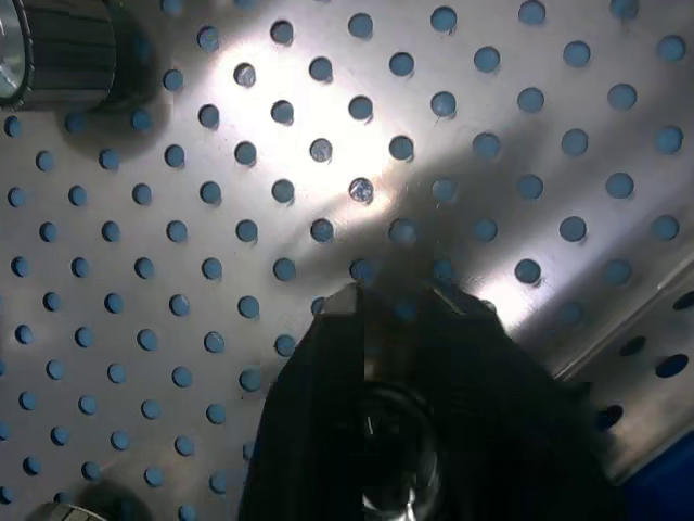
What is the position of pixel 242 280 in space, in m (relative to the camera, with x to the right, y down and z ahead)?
(-0.029, 0.005, 0.116)

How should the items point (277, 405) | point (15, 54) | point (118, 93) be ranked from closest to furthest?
point (277, 405)
point (15, 54)
point (118, 93)

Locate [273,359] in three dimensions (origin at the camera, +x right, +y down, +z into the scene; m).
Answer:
(-0.020, 0.027, 0.117)

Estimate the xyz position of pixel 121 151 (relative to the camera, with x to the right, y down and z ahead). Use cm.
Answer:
(-6.4, -3.1, 11.8)

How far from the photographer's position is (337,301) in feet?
0.312

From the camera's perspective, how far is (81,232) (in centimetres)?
12.3

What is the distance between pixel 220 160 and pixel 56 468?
0.368 feet

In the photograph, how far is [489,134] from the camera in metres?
0.103

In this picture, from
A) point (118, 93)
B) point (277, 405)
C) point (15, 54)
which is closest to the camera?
point (277, 405)

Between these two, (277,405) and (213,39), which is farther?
(213,39)

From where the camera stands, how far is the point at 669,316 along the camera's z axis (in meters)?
0.098

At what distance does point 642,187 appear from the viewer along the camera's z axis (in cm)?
9.9

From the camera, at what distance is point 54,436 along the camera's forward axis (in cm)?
13.1

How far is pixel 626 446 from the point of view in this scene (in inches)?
4.01

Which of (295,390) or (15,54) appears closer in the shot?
(295,390)

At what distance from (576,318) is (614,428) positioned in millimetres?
28

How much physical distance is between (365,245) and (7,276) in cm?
11.2

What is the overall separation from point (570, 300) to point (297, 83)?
0.089 meters

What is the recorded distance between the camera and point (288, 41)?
0.108 metres

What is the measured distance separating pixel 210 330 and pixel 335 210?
0.049m

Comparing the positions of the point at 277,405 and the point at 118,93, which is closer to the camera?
the point at 277,405

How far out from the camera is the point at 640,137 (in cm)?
9.8

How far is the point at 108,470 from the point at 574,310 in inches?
5.65
